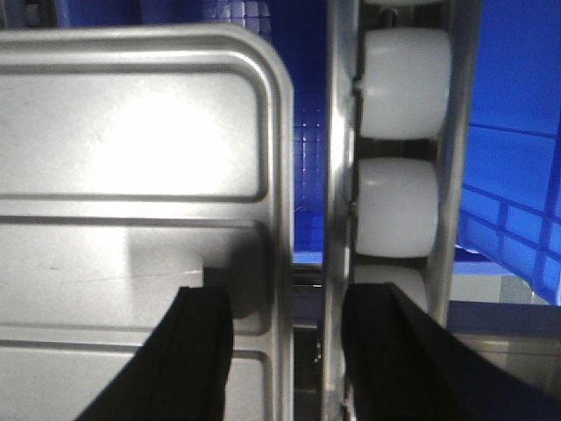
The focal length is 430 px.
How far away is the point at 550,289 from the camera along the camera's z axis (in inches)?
13.80

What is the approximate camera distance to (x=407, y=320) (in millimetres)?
90

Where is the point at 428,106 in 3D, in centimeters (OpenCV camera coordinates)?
(4.0, -2.5, 11.8)

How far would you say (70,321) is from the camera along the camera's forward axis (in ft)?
0.456

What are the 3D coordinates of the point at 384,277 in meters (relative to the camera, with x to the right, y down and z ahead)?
(0.034, 0.026, 0.141)

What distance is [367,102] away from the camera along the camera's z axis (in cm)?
12.0

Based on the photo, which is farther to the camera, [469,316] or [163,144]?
[469,316]

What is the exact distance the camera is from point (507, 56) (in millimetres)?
399

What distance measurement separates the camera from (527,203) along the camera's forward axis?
0.377 m

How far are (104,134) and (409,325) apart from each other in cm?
9.2

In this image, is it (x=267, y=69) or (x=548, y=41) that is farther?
(x=548, y=41)

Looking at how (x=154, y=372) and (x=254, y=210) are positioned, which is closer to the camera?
(x=154, y=372)

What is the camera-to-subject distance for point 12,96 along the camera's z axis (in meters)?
0.118

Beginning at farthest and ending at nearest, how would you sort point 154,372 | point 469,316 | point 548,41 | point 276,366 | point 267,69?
point 548,41, point 469,316, point 276,366, point 267,69, point 154,372

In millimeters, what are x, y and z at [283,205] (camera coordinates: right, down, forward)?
(1, 2, 123)

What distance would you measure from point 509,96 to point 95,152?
0.388 meters

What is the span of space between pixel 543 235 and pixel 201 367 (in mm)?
360

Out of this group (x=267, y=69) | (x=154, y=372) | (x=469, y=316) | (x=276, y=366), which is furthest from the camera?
(x=469, y=316)

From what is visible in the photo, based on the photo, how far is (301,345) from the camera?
184 mm

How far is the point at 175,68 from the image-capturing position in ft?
0.371

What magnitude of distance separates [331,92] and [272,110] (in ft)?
0.070

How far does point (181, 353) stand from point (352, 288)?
0.045m

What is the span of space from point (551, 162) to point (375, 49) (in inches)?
11.80
